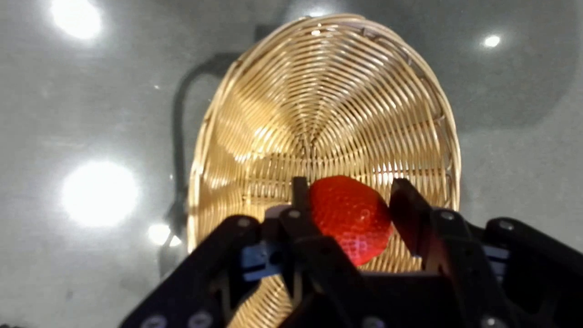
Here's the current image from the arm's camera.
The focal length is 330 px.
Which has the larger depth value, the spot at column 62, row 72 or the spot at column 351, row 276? The spot at column 62, row 72.
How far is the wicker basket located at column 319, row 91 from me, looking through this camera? Approximately 23.1 centimeters.
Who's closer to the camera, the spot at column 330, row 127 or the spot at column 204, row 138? The spot at column 204, row 138.
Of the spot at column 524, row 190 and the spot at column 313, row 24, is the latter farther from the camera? No.
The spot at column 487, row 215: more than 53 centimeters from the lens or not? No.
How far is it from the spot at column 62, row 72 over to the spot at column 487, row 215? Approximately 33.0 centimeters.
